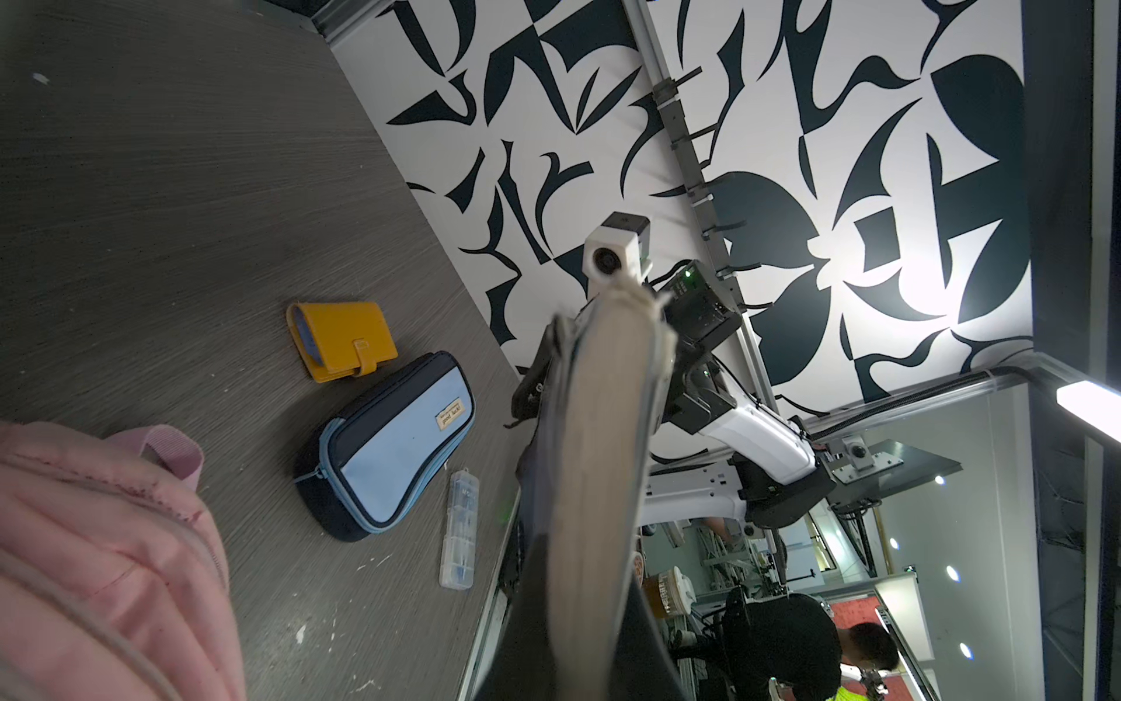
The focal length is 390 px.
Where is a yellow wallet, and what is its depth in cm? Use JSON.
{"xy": [340, 332], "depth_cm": 40.7}
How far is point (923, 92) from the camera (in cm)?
59.5
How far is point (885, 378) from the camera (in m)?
0.783
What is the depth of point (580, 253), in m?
0.751
